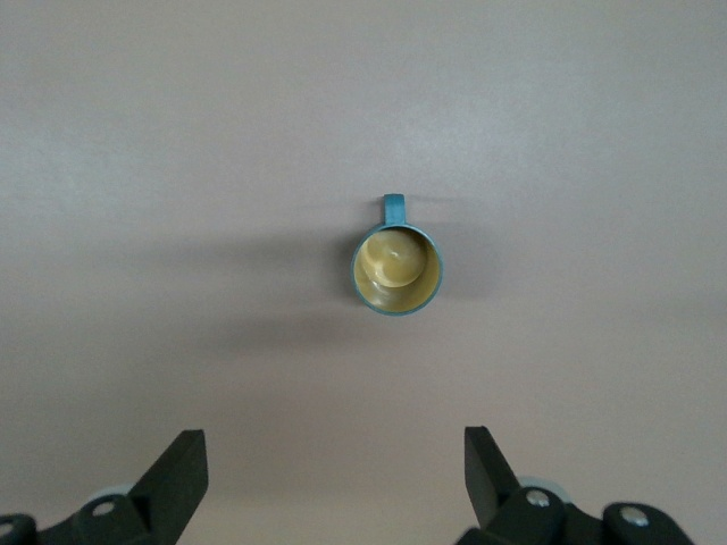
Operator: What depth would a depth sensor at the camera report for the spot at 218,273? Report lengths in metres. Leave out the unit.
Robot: 0.491
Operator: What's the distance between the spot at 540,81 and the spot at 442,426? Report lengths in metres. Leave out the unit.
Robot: 0.388
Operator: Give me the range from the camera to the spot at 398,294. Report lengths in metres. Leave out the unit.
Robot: 0.465
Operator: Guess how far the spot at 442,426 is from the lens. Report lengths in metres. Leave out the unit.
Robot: 0.513
